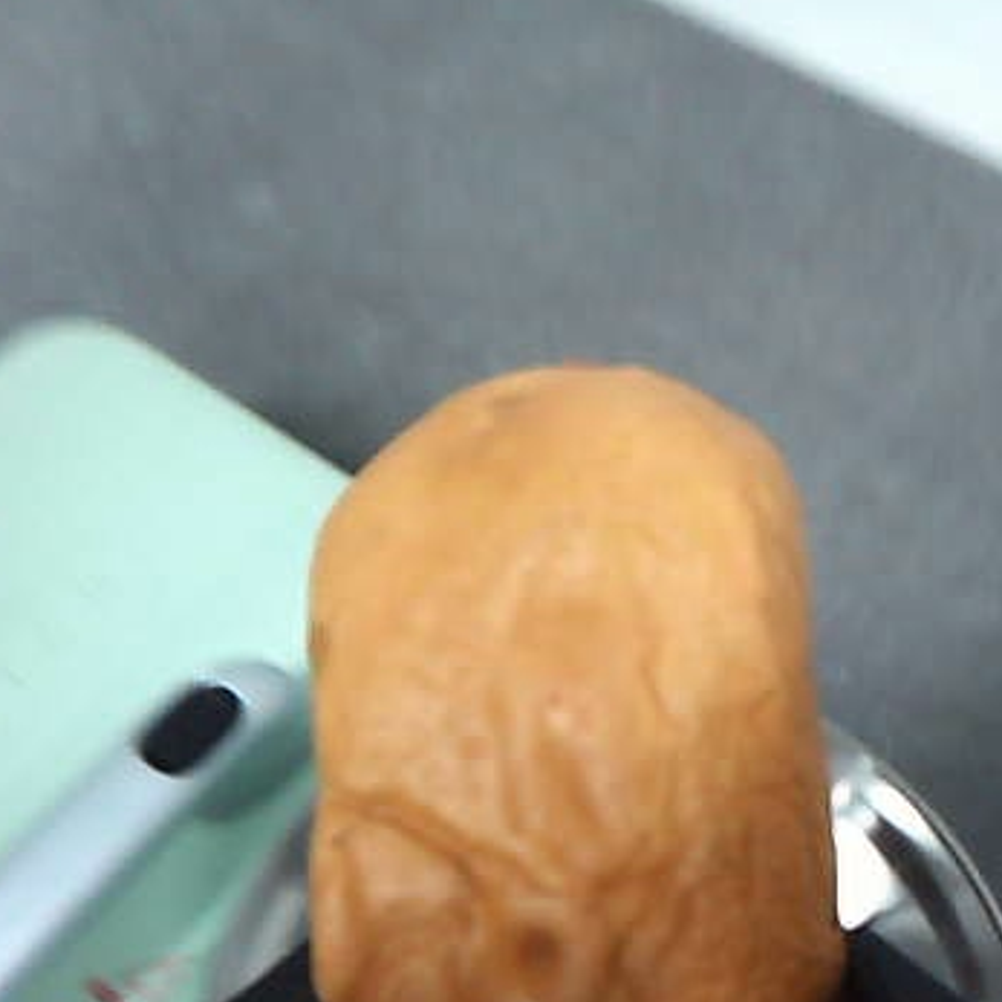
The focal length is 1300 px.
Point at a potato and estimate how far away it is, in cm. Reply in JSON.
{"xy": [581, 838], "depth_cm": 9.9}
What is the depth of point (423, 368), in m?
0.472
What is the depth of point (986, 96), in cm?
51.4
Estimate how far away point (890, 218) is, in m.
0.511
